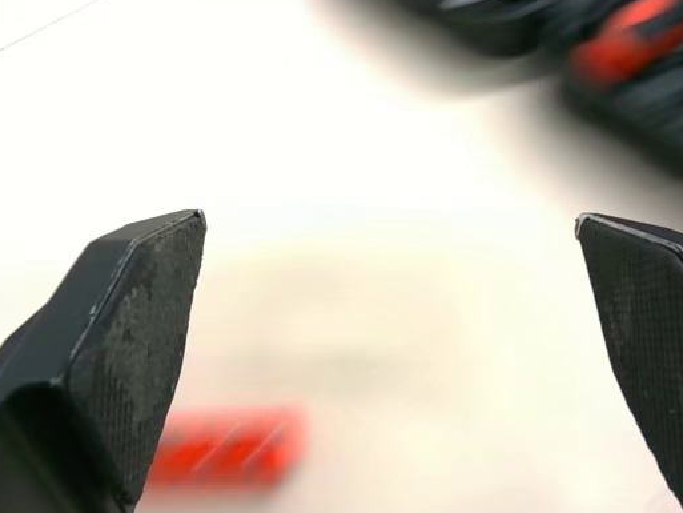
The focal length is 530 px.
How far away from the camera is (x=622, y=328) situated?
81 mm

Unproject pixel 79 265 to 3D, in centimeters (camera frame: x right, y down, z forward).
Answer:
(-3.3, 0.1, 6.7)

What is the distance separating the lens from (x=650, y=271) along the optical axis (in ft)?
0.238

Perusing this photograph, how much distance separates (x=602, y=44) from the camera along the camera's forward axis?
21.1cm

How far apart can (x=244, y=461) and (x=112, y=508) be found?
0.088m

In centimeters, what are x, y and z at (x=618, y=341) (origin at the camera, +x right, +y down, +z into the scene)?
(4.5, 1.4, 8.3)

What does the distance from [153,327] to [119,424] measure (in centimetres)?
1.4

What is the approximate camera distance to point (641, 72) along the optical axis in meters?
0.206

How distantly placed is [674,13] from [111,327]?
0.820ft

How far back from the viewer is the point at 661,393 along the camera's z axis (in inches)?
2.76

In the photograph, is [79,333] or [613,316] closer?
[79,333]

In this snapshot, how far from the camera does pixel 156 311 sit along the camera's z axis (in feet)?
0.247

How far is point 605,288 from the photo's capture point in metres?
0.087

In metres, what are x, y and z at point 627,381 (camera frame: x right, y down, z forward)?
(0.045, 0.020, 0.079)

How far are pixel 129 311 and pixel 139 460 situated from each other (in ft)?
0.068

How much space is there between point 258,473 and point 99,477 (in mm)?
94

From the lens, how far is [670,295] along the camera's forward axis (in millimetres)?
68

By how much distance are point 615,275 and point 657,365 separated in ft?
0.057

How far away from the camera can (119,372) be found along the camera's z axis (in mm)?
64
